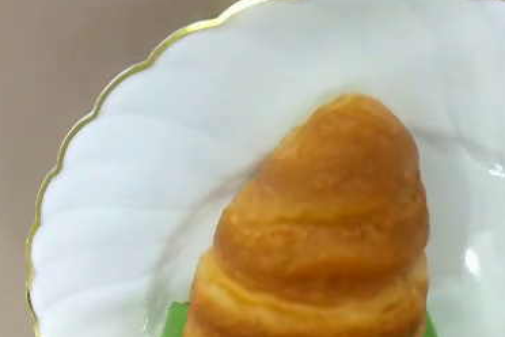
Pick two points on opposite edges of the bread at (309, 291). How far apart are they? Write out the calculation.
Real span: about 5.5 cm
Edges: (197, 269), (425, 314)
Span in the image = sqrt((425 - 197)^2 + (314 - 269)^2) = 232 px
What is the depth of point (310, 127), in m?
0.109
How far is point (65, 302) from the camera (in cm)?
14.4
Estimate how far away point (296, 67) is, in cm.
11.1
